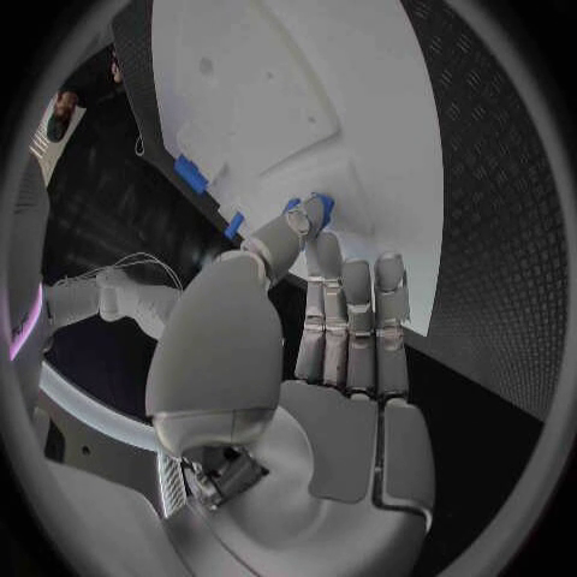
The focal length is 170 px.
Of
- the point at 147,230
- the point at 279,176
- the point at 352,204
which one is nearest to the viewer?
the point at 352,204

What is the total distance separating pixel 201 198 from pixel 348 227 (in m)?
0.45

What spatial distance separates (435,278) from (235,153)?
0.676ft

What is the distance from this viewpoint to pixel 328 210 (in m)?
0.11

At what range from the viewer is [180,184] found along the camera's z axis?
0.41 meters

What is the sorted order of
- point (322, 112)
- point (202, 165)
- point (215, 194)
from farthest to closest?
point (215, 194) > point (202, 165) > point (322, 112)

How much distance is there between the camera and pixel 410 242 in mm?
99

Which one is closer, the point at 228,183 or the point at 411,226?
the point at 411,226

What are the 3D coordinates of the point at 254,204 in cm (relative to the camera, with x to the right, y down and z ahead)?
(-4.9, -9.3, 20.9)

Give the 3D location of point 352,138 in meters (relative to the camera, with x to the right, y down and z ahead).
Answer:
(0.035, -0.067, 0.072)

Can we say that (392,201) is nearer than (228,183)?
Yes

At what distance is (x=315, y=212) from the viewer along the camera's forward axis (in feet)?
0.33

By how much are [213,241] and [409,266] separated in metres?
0.68

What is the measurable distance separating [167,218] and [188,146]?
1.617ft

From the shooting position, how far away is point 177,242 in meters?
0.54

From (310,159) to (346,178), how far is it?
0.03 m

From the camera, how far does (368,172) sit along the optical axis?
0.08m

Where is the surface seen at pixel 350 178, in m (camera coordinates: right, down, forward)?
(0.039, -0.057, 0.091)

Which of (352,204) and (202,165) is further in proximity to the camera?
(202,165)

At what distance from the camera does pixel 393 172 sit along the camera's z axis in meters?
0.07

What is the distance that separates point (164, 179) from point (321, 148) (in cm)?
65.3

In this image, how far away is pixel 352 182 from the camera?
0.09 meters

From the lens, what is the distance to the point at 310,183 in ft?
0.38
